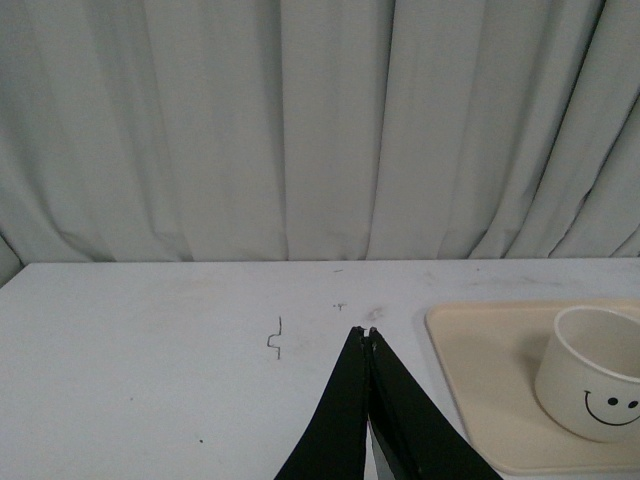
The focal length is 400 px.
### is the camera less than 900 mm away from the point at (295, 253)
A. Yes
B. No
A

### I want to know how far the point at (240, 225) is from the camera.
A. 1039 mm
B. 300 mm
C. 558 mm
D. 1932 mm
C

### What depth would a depth sensor at the camera report for the point at (289, 242)?
A. 1061 mm
B. 577 mm
B

### i need the depth for the point at (35, 324)
A. 844 mm
B. 492 mm
C. 1449 mm
D. 2486 mm
B

### Less than 900 mm between the lens and the point at (624, 96)?
A. Yes
B. No
A

### what depth is the point at (562, 283) at
A. 260 mm
B. 563 mm
B

### What depth would a depth sensor at the camera report for the point at (153, 435)?
A. 212 mm
B. 73 mm
C. 125 mm
D. 360 mm
D

